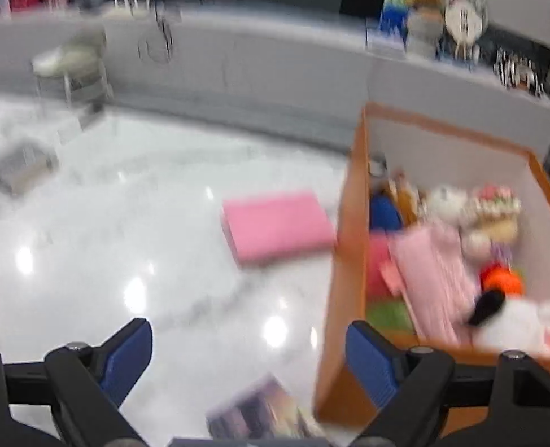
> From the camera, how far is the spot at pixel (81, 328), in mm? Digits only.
325
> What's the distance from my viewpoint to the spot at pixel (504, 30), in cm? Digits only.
144.8
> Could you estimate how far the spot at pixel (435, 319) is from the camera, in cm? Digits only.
29.7
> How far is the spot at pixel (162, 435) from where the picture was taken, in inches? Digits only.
10.5
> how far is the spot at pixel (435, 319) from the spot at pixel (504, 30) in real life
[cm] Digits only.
167.2
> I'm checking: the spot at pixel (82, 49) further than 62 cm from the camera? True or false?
True.
